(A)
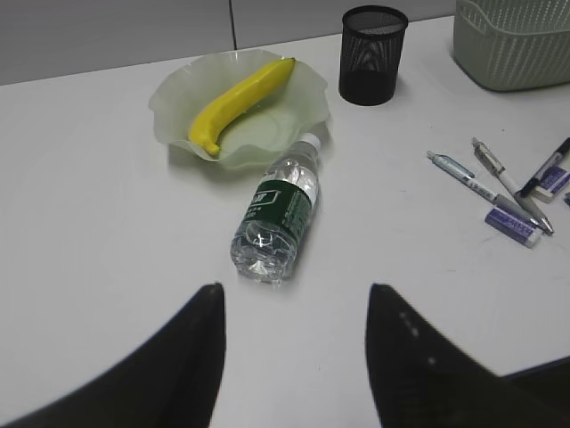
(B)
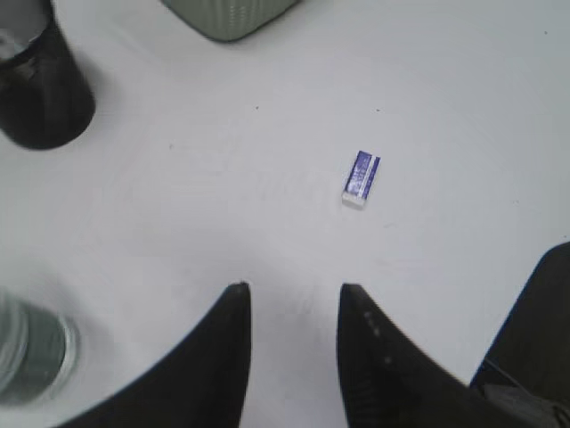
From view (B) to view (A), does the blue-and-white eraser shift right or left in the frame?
right
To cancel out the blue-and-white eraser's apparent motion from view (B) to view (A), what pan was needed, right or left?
right
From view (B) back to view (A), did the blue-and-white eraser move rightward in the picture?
yes
